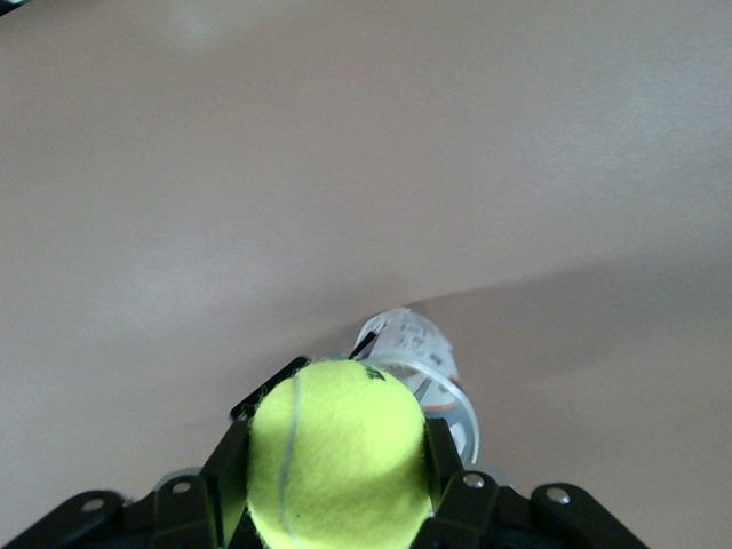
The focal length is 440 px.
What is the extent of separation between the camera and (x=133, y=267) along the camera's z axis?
0.45 m

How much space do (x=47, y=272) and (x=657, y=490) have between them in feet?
2.07

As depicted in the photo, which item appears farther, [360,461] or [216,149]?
[216,149]

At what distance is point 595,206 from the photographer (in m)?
0.36

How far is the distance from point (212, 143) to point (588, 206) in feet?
1.12

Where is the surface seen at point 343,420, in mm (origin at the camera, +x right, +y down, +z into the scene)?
(-7, 42, 129)

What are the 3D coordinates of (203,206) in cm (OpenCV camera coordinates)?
(-16.1, -6.8, 42.9)

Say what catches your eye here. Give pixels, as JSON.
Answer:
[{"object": "clear plastic ball can", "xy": [429, 372]}]

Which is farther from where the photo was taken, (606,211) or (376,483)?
(606,211)

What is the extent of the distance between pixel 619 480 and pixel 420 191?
304 millimetres

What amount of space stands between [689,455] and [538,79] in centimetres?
33.5

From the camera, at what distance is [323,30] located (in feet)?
1.27

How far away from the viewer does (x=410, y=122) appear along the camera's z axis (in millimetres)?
380

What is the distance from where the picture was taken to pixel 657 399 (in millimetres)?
365

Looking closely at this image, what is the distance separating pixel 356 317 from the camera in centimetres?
41.0

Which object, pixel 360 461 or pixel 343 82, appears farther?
pixel 343 82

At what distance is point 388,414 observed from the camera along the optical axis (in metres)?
0.13

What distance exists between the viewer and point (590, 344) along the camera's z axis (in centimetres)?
37.1
